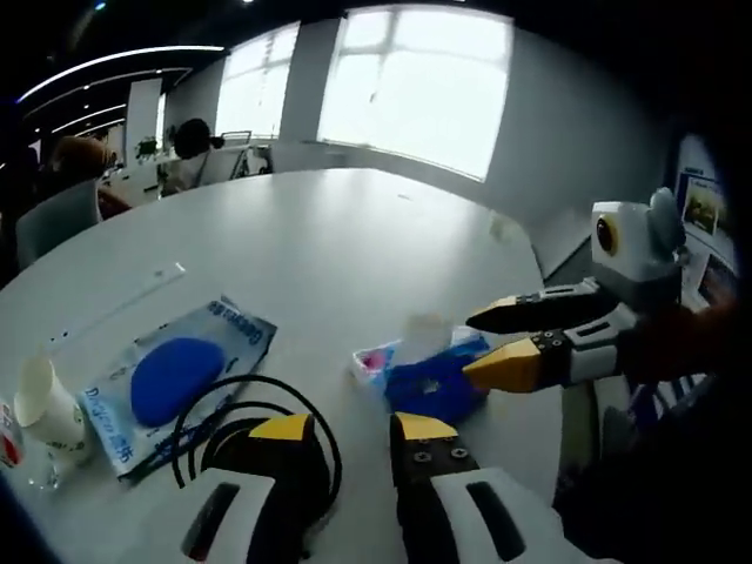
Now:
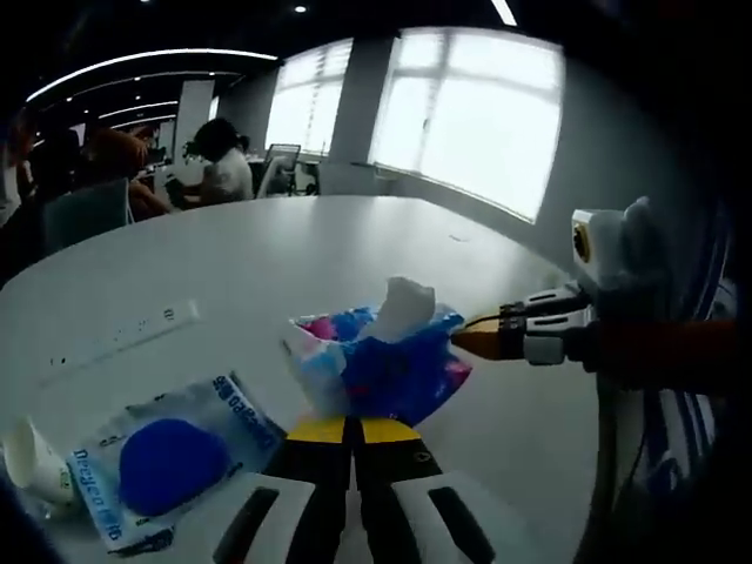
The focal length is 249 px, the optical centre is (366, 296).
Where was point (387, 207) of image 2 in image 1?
[339, 178]
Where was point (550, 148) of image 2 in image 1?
[496, 111]
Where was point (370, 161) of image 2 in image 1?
[320, 138]
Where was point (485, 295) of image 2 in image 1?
[430, 232]
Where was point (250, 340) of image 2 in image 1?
[234, 275]
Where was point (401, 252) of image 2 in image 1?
[352, 206]
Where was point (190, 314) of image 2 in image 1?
[178, 270]
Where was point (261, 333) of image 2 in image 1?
[242, 270]
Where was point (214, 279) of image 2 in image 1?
[194, 242]
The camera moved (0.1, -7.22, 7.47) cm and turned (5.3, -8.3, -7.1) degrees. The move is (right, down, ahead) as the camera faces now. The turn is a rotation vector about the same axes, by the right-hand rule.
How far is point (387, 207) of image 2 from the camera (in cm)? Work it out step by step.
In image 1: (339, 178)
Lens distortion: too large to triangulate
Estimated depth: about 87.8 cm
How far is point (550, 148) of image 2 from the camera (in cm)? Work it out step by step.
In image 1: (496, 111)
Lens distortion: too large to triangulate
Estimated depth: about 120.5 cm
